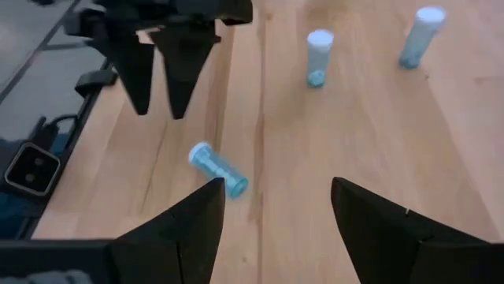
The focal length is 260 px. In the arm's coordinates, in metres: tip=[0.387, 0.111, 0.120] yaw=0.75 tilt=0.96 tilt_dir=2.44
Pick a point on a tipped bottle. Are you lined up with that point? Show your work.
Tipped bottle: at (218, 170)
Where the gripper would land, going straight down: (290, 249)
Gap right in the picture ≈ -0.063 m
Gap up in the picture ≈ 0.068 m
Picture right, in the arm's axes = (cos(yaw), sin(yaw)) = (cos(0.75), sin(0.75)) = (0.732, 0.682)
Picture up, in the arm's axes = (-sin(yaw), cos(yaw)) = (-0.682, 0.732)
Move = gap right × picture right + gap up × picture up = -0.063 × (0.732, 0.682) + 0.068 × (-0.682, 0.732) = (-0.092, 0.007) m
New position = tip + move = (0.387, 0.111) + (-0.092, 0.007) = (0.295, 0.118) m
Distance to move = √((-0.092)² + 0.007²) = 0.092 m
Lined up (within 0.02 m)? 0.092 ≥ 0.02, so no
